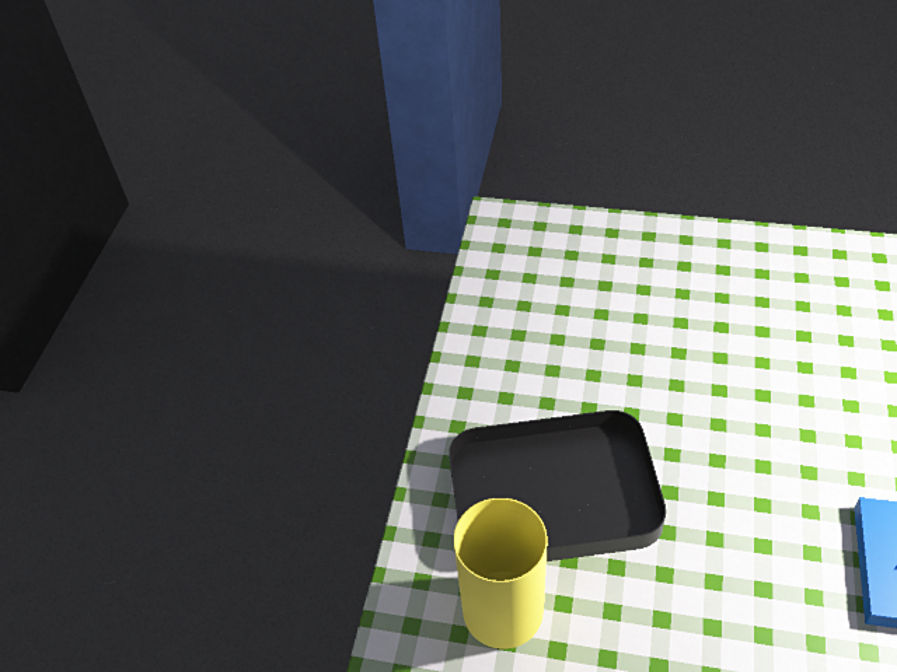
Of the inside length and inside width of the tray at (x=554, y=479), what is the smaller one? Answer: 15.4 centimeters
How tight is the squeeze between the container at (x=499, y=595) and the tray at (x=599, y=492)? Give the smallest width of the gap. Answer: 0.5 centimeters
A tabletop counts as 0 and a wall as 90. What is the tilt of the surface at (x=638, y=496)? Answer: 0 degrees
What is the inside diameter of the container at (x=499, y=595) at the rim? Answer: 8.0 centimeters
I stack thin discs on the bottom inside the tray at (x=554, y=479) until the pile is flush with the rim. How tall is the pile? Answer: 2.7 centimeters
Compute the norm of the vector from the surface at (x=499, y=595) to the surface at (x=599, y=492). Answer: 23.6 centimeters
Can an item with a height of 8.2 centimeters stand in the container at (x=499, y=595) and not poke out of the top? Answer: Yep
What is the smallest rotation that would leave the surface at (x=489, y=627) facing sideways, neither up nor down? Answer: 1 degree
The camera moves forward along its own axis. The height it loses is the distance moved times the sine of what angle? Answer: 50 degrees
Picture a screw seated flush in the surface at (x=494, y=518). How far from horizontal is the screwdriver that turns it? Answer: 0 degrees
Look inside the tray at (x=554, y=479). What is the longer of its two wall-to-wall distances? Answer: 21.1 centimeters
